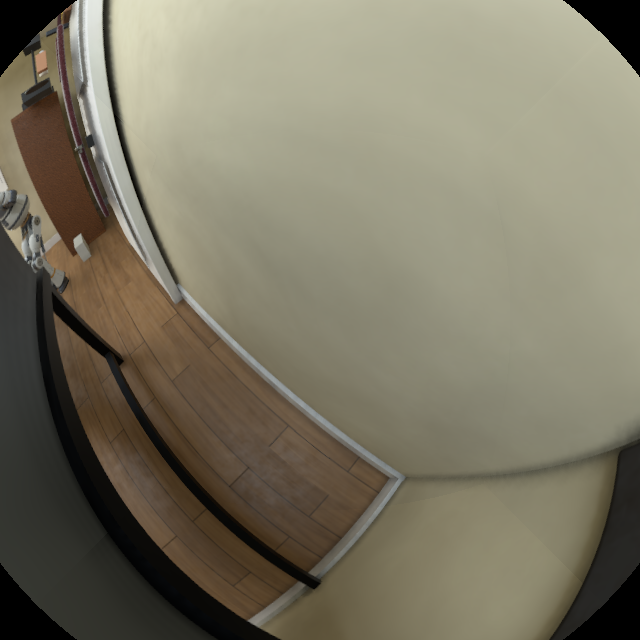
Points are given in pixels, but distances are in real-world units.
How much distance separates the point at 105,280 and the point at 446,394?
2.17 m

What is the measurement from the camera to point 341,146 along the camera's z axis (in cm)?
19.1

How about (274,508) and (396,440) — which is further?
(274,508)

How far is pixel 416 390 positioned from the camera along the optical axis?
374mm

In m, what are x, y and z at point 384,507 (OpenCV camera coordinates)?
(0.254, 0.740, 0.732)

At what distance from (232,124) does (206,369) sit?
108.9 centimetres

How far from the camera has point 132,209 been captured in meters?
0.74

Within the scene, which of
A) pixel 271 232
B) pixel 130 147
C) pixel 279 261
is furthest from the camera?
pixel 130 147

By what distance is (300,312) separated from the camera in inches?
18.33

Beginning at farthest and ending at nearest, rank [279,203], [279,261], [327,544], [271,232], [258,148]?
[327,544] > [279,261] > [271,232] > [279,203] > [258,148]

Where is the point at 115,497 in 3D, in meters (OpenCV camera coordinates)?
(-0.378, 0.328, 0.243)

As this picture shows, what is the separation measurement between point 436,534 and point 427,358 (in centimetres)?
48.6

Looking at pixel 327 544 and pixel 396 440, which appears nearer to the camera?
pixel 396 440

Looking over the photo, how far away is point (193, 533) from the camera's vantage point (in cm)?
65.0

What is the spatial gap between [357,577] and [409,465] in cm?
42.3

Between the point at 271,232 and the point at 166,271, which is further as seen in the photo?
the point at 166,271

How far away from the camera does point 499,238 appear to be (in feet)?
0.50

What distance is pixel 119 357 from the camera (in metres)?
1.00

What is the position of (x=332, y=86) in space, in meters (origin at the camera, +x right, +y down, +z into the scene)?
(0.011, -0.211, 0.146)

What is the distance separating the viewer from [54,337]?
0.39 m

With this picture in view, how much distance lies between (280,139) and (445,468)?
2.545 ft

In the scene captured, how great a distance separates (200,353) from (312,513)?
3.052ft

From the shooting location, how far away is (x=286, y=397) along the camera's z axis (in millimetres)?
1031
